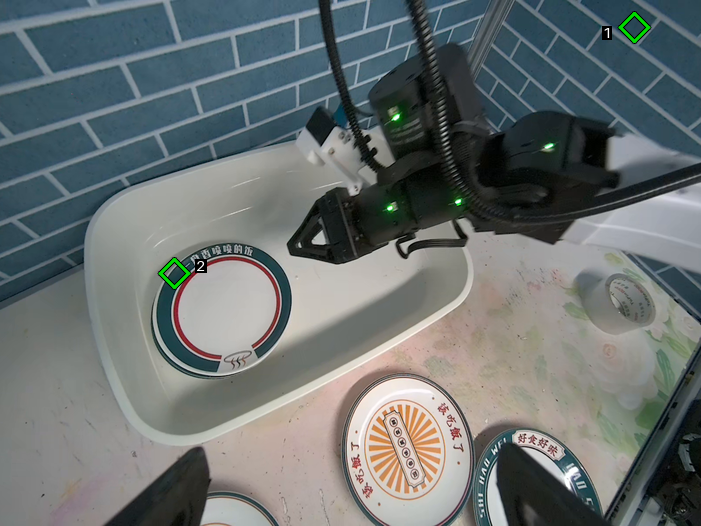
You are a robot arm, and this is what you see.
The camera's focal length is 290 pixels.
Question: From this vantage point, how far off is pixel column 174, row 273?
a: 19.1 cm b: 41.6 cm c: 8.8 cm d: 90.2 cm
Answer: b

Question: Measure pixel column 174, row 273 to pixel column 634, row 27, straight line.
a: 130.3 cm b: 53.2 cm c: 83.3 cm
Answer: c

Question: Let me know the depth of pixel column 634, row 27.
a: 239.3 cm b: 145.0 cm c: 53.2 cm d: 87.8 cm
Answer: c

